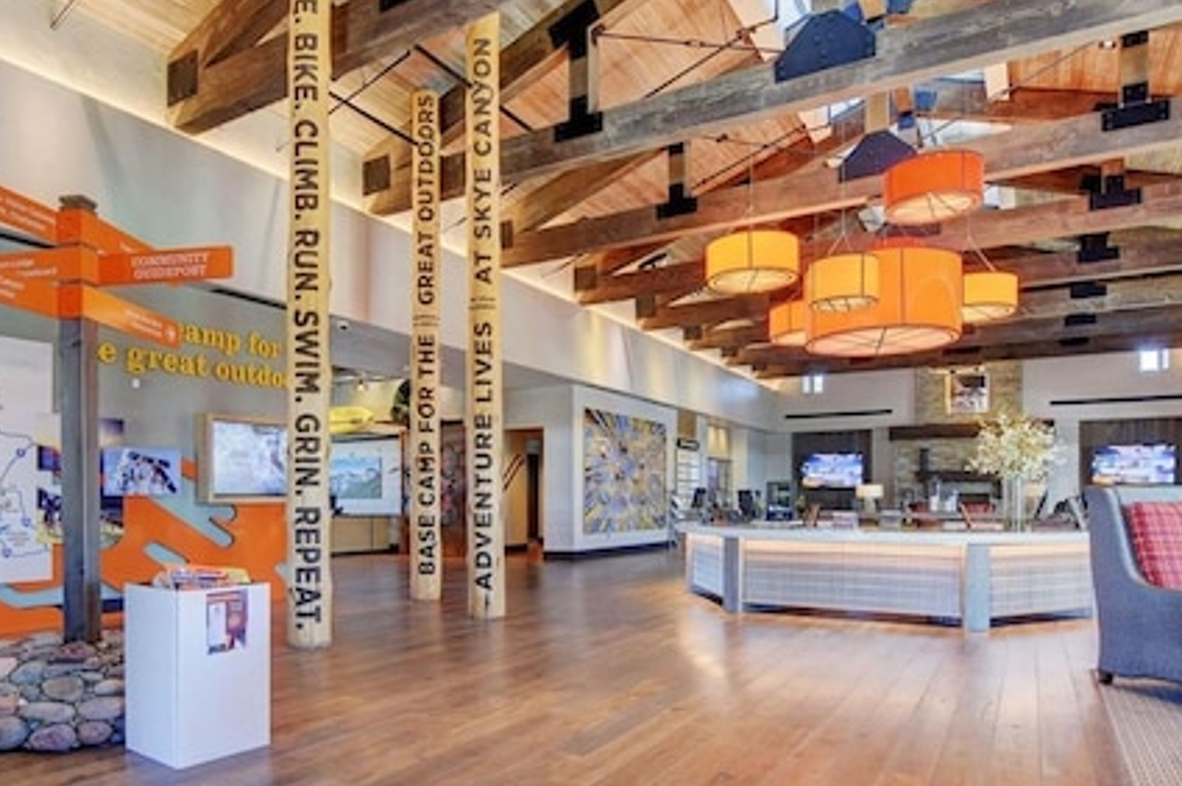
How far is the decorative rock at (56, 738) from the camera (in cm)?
337.7
